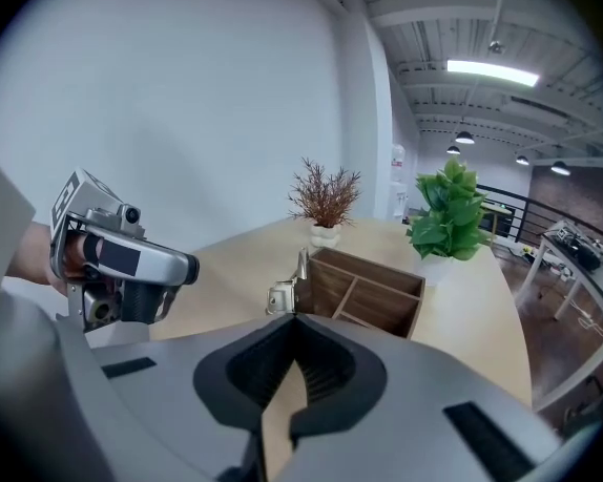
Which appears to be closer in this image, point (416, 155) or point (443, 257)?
point (443, 257)

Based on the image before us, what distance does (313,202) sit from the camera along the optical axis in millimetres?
485

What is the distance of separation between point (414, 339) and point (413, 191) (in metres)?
4.722

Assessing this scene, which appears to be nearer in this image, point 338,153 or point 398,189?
point 338,153

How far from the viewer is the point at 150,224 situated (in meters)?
0.437

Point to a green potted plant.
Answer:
[448,218]

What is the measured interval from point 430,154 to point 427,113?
3.800 feet

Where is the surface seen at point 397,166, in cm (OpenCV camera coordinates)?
(116.3, -89.0, 163.8)

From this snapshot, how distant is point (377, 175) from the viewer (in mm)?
1180

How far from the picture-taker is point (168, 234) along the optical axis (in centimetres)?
49.5

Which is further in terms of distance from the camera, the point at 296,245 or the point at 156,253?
the point at 296,245

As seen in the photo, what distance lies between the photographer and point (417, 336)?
228 millimetres

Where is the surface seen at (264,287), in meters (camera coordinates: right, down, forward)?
(-0.094, 0.117, 0.388)

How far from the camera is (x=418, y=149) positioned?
3577mm

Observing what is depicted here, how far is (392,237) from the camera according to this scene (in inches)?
22.93

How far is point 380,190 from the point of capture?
130.1 cm

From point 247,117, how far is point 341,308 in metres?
0.797

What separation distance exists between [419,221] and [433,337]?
226 mm
